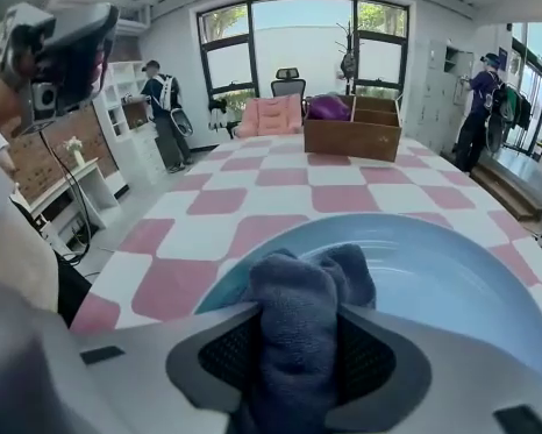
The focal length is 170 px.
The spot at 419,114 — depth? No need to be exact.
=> 73 inches.
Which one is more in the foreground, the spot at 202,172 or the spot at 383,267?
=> The spot at 383,267.
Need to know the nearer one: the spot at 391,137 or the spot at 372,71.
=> The spot at 391,137.
